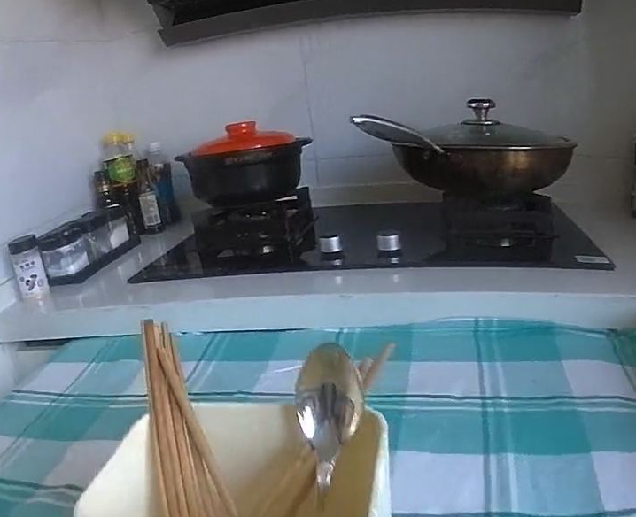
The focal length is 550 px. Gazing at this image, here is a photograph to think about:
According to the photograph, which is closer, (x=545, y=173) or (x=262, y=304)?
(x=262, y=304)

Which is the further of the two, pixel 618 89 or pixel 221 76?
pixel 221 76

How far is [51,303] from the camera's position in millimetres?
850

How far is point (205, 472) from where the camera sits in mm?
320

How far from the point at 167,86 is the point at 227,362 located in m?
0.848

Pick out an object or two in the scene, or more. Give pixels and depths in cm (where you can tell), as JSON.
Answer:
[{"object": "teal checked tablecloth", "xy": [500, 489], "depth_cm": 39.4}, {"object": "wok", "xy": [485, 154], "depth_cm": 78.0}, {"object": "stove", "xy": [376, 241]}]

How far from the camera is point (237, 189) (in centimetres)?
95.0

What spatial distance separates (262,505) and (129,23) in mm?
1249

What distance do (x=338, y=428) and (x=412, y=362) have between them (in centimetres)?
32.8

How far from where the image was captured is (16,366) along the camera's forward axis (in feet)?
2.856

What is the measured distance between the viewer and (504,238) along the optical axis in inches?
33.18

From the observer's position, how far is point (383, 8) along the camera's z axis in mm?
1042

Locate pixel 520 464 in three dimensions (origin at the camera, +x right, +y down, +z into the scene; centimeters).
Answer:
(17.6, 16.9, 42.0)

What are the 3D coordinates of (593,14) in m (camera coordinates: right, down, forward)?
(0.593, -0.581, 1.017)

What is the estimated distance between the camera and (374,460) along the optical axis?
0.289 metres

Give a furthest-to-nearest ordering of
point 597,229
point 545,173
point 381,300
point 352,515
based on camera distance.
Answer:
point 597,229 > point 545,173 > point 381,300 > point 352,515

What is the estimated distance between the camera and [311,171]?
1.258 metres

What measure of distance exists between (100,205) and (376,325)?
0.768 m
